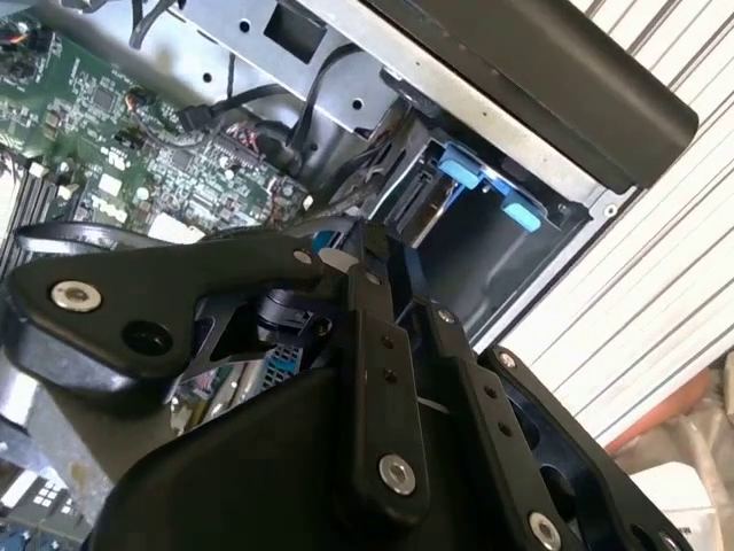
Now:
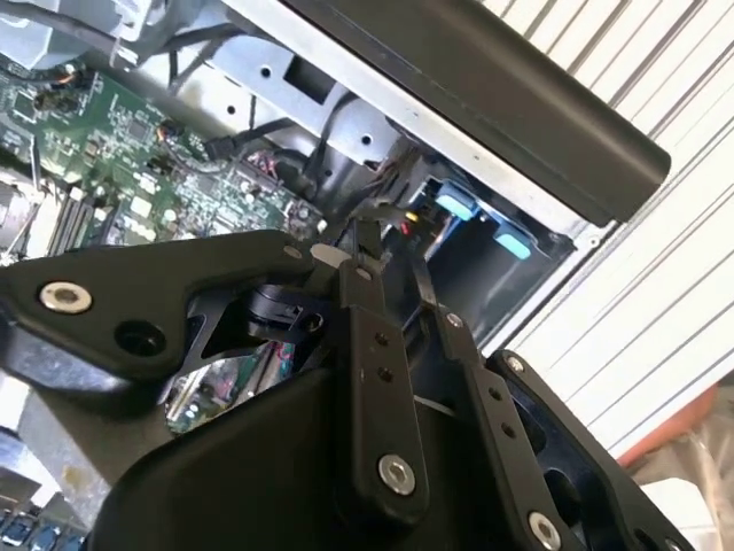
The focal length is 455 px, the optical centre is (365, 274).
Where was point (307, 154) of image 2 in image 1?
[291, 125]
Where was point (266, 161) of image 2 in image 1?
[246, 133]
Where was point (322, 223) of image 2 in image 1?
[308, 200]
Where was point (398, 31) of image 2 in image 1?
out of view
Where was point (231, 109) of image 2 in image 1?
[207, 77]
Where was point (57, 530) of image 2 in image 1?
[26, 535]
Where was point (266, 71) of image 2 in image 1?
[245, 25]
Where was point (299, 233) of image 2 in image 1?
[284, 212]
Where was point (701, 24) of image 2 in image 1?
out of view
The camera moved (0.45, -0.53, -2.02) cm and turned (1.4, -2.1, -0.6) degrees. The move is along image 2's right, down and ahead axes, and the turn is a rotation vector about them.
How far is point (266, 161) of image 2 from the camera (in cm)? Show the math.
Same point in image 1: (246, 133)
Lens distortion: small
Without the rotation = (246, 133) rotated by (-1.4, 2.1, 0.6) degrees = (266, 145)
Shift in y = 145 - 161 = -16 px
Pixels from centre = 145 - 274 = -129 px
Depth = (focal length × move down - pixels from centre × move ahead) / shift = (455 × (-0.53) - (-129) × (-2.02)) / (-16) = (-241.15 - 260.58) / (-16) = -501.73 / (-16) = 31.4 cm
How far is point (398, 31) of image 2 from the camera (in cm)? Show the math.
Same point in image 1: out of view, so can't triangulate
Estimated depth ≈ 15.5 cm
